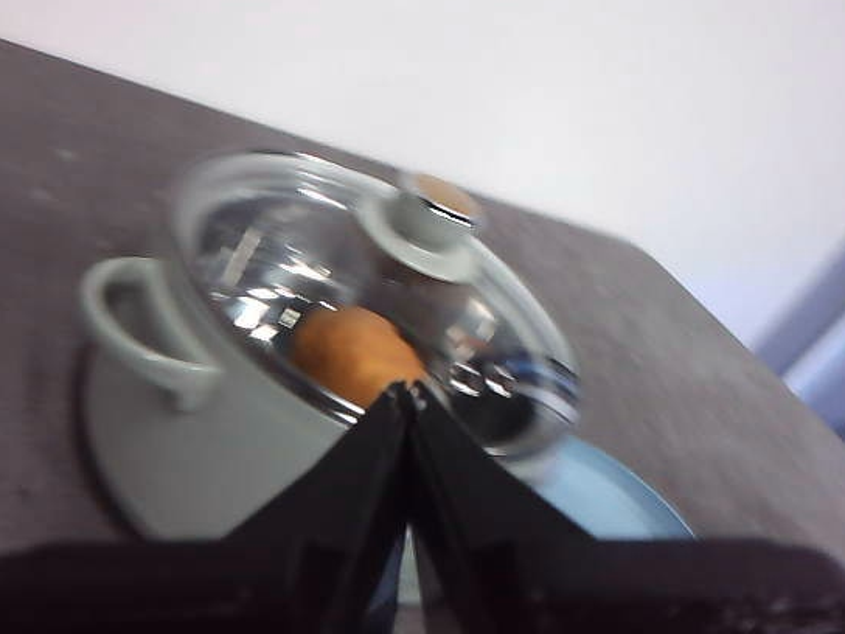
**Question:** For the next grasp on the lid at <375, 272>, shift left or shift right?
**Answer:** Left.

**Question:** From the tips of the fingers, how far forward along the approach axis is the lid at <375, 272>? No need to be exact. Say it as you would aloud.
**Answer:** Twenty-three centimetres.

